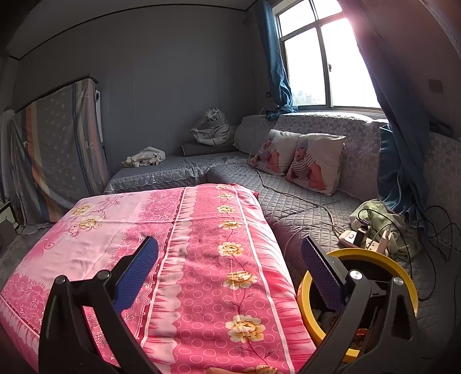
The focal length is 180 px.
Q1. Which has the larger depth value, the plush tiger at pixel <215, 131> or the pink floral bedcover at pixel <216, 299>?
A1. the plush tiger

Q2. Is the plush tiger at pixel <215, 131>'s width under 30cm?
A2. no

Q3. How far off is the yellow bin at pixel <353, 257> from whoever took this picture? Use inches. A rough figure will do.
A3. 12in

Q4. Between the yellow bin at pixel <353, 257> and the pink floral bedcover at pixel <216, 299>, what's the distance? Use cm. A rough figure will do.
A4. 31cm

